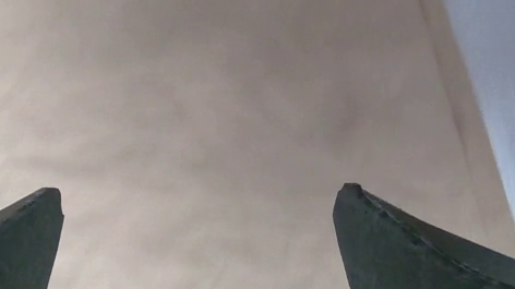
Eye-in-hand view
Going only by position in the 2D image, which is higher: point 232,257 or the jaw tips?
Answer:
the jaw tips
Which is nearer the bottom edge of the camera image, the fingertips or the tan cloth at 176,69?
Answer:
the fingertips
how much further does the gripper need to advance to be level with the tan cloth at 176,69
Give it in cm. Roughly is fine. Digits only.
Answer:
5
